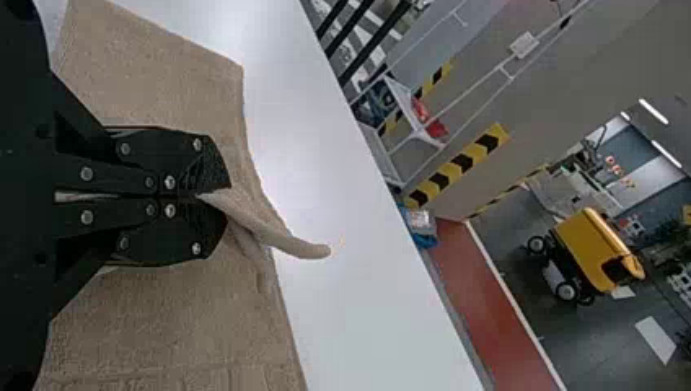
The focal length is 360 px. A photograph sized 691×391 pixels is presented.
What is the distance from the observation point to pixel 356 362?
0.32m

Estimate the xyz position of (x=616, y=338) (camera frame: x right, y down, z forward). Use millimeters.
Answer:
(2911, 1578, 3835)

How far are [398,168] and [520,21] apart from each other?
118.3 centimetres

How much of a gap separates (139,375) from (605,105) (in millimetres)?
2723

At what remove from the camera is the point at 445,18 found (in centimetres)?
237.8

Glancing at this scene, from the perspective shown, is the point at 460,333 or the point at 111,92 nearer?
the point at 111,92

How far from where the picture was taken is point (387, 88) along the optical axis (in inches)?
113.65

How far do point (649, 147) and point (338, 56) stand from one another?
9334 mm

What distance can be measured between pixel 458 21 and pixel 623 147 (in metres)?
9.16

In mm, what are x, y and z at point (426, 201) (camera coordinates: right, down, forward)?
(524, 50, 2465)

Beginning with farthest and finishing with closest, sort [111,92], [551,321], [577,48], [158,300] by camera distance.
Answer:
1. [551,321]
2. [577,48]
3. [111,92]
4. [158,300]

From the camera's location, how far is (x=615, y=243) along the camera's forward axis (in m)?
3.26

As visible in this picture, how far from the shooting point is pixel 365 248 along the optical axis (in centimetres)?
43.5

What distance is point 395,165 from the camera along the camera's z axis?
259.1cm

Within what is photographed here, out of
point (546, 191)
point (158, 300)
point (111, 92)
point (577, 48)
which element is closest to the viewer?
point (158, 300)

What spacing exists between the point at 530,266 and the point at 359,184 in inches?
140.95

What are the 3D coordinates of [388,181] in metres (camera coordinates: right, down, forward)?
(0.256, -0.083, 2.394)

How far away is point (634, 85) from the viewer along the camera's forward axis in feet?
6.97

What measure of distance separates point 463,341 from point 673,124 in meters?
9.21

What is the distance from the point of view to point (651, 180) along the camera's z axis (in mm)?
8829

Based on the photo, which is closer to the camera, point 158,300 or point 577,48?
point 158,300

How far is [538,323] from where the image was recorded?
9.051 feet

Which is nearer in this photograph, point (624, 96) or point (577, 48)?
point (577, 48)
